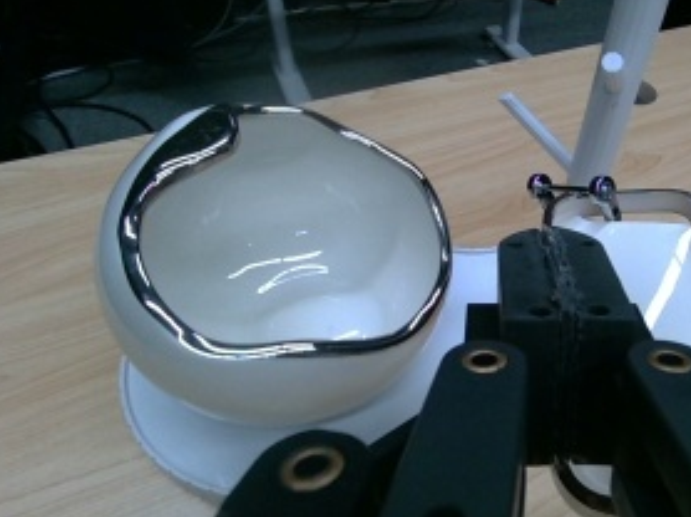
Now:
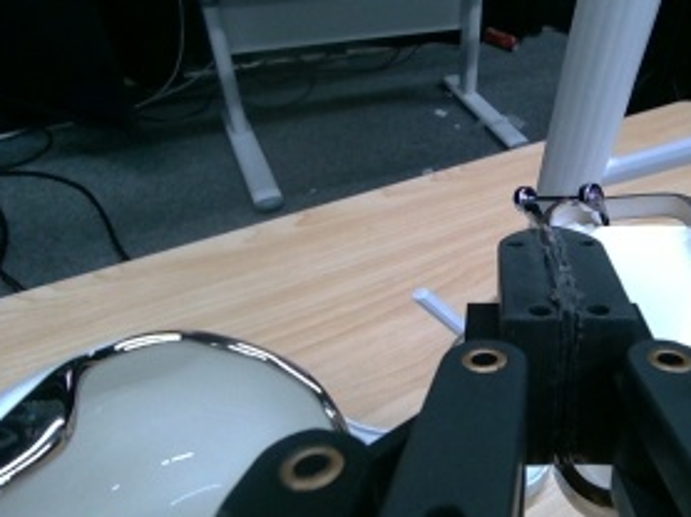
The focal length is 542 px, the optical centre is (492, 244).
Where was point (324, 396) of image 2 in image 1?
[422, 176]
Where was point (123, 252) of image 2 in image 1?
hidden
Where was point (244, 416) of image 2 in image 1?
[349, 202]
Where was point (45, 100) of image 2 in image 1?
[108, 36]
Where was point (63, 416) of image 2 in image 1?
[232, 130]
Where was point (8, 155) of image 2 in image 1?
[74, 89]
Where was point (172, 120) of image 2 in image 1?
[223, 61]
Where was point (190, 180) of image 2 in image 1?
hidden
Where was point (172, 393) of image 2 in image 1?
[291, 174]
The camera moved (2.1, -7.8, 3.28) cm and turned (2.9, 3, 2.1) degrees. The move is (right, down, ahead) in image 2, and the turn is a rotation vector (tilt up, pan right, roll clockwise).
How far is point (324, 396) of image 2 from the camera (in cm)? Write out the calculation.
In image 1: (422, 176)
Lens distortion: small
With the camera's turn undone = (422, 176) rotated by (-2.9, -3, -2.1) degrees = (391, 206)
Shift in y = 206 − 396 = -190 px
Pixels from centre = 206 − 244 = -38 px
Depth = (focal length × move down − pixels from centre × move ahead) ÷ shift = (542 × (-7.8) − (-38) × 3.28) ÷ (-190) = (-4227.6 − (-124.64)) ÷ (-190) = -4102.96 ÷ (-190) = 21.6 cm
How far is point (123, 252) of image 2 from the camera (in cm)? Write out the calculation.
In image 1: hidden, so can't triangulate
Depth ≈ 121.0 cm
